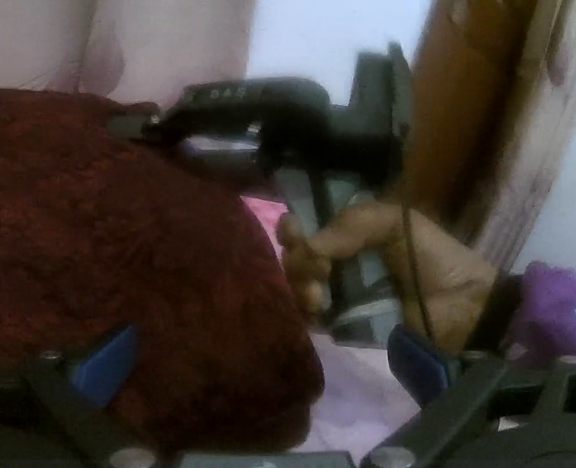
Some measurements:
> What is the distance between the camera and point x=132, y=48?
~0.447 m
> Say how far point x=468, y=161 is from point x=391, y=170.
~1.032 m
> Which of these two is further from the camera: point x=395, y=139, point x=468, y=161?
point x=468, y=161
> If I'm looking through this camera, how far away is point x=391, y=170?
~0.266 m
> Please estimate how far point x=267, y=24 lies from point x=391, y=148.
~0.410 m
